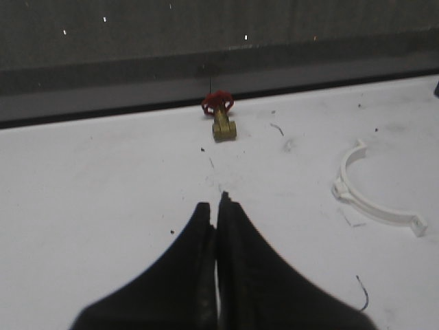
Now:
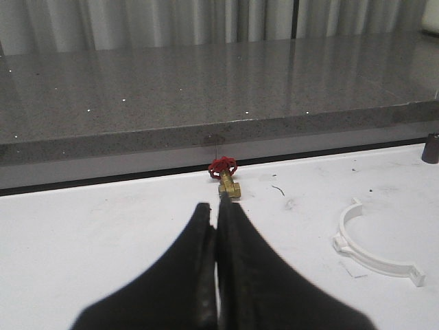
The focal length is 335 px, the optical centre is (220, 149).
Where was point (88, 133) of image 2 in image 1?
[64, 62]
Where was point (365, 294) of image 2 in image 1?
[362, 244]
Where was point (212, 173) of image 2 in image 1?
[206, 109]
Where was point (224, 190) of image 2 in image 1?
[219, 129]
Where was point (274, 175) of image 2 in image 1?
[273, 112]
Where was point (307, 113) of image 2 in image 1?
[315, 38]
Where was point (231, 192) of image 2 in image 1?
[226, 132]
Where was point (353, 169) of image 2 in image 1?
[359, 105]
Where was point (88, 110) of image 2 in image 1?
[64, 32]
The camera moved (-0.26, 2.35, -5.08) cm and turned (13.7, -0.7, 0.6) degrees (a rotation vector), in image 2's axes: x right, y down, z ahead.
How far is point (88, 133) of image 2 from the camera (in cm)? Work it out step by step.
In image 1: (64, 62)
Lens distortion: small
Corrected for the turn = (64, 62) rotated by (-13.7, 0.7, -0.6) degrees = (73, 146)
Shift in x = 73 - 88 = -15 px
Pixels from centre = 73 - 220 = -147 px
Depth = (focal length · move right - pixels from centre · move ahead) / shift = (335 · (-0.26) - (-147) · (-5.08)) / (-15) = (-87.1 - 746.76) / (-15) = -833.86 / (-15) = 55.6 cm
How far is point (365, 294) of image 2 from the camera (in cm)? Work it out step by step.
In image 1: (362, 244)
Lens distortion: small
Corrected for the turn = (362, 244) rotated by (-13.7, 0.7, -0.6) degrees = (384, 338)
Shift in y = 338 - 294 = 44 px
Pixels from centre = 338 - 149 = 189 px
Depth = (focal length · move down - pixels from centre · move ahead) / shift = (335 · 2.35 - 189 · (-5.08)) / 44 = (787.25 - (-960.12)) / 44 = 1747.37 / 44 = 39.7 cm
